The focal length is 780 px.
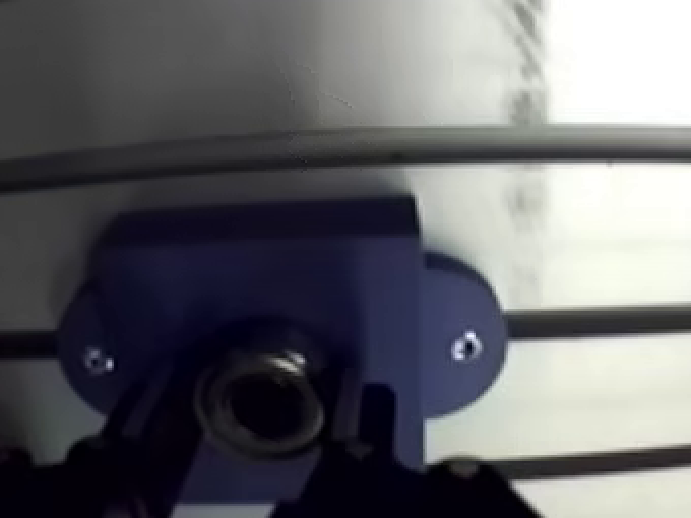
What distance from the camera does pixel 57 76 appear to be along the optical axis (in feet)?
0.582

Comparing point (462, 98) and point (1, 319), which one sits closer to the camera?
point (462, 98)

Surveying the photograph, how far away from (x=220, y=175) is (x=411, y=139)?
0.155ft

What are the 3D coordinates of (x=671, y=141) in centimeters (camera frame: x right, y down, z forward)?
(8.3, -3.1, 18.6)

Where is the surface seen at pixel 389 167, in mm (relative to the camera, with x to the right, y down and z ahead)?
(10, -22, 186)

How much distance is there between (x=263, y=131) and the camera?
0.182 metres

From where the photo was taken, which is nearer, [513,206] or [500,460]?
[513,206]

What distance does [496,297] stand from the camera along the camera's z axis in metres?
0.193

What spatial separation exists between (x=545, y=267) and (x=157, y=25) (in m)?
0.113

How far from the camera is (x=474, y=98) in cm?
17.8

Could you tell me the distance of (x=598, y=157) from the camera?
0.606 ft

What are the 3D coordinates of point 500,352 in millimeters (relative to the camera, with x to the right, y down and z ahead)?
(39, 24, 194)

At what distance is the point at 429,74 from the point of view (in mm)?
176

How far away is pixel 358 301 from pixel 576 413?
3.26 inches

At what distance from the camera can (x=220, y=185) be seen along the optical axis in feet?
0.618

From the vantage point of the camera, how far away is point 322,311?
0.573 ft

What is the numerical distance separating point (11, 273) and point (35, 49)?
0.062 m

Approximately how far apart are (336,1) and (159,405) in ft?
0.318

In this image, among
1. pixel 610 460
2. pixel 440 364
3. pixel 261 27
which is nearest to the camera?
pixel 261 27

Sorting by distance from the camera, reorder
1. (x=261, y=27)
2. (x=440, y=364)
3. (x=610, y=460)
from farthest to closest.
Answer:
(x=610, y=460), (x=440, y=364), (x=261, y=27)

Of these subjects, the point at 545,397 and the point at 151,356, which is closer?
the point at 151,356

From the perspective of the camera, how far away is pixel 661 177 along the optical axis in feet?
0.604

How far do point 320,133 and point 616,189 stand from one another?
0.074m
